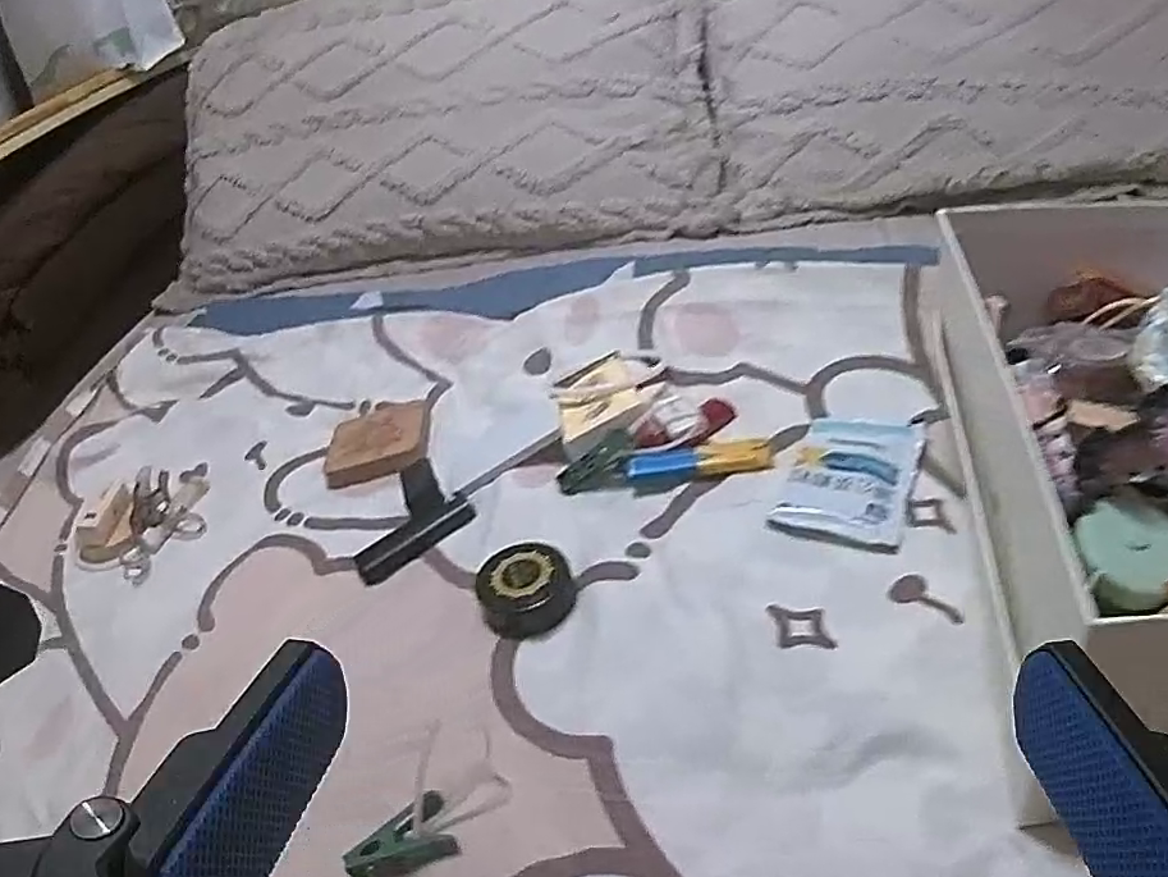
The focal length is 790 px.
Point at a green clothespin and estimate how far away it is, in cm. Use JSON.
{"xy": [401, 848], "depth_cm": 26.5}
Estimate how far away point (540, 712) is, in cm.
32.6
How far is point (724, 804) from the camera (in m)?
0.28
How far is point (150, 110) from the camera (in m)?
0.79
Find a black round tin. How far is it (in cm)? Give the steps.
Pixel: (525, 580)
Opposite edges: (480, 605), (572, 575)
Apparent size = √((572 − 480)² + (605 − 575)²) = 97 px
True size ≈ 4.8 cm
Distance from the camera = focal length × true size / apparent size = 790 × 4.8 / 97 = 39.1 cm
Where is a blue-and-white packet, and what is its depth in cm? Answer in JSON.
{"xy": [847, 484], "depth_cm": 40.6}
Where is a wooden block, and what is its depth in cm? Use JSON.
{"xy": [376, 446], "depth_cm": 51.1}
